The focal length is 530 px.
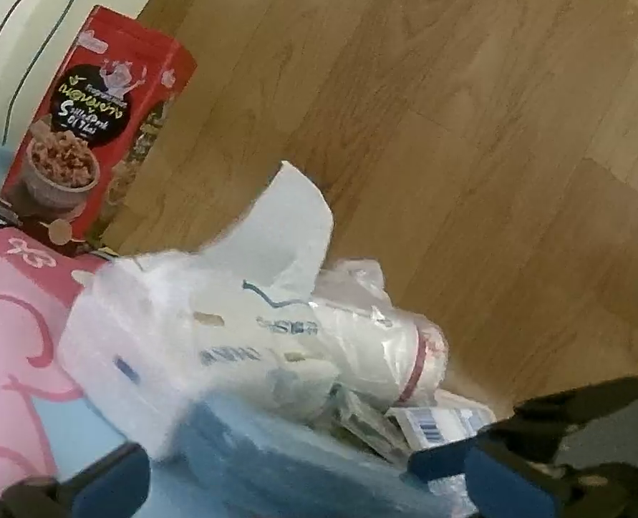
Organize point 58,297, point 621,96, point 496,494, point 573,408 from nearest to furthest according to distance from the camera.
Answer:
point 496,494 → point 573,408 → point 58,297 → point 621,96

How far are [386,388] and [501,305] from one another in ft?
0.576

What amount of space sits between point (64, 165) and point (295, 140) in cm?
23.0

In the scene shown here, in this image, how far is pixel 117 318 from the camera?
214 millimetres

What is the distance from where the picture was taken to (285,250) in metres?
0.281

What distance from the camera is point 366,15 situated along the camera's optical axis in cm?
49.4

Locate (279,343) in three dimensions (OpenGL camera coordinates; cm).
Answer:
(-2.1, -4.4, -27.9)

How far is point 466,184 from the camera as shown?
49.4 cm

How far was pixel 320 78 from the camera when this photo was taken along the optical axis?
19.93 inches

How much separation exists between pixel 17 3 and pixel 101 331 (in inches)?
20.05

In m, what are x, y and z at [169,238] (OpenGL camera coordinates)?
(-0.153, 0.023, -0.534)

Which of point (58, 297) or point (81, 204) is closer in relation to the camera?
point (58, 297)

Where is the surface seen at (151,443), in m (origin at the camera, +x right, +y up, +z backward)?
(-0.070, -0.075, -0.203)

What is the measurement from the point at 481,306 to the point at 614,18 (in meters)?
0.341

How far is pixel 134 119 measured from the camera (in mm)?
368

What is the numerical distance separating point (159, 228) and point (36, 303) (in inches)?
10.79

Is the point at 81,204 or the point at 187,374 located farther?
the point at 81,204

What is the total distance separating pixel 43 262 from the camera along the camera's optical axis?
1.076 feet

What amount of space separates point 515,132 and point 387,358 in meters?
0.260

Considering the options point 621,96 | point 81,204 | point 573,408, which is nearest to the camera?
point 573,408

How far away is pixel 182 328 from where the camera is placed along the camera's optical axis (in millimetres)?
208

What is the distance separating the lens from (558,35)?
0.466 meters

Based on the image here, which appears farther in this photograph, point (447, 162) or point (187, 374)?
point (447, 162)
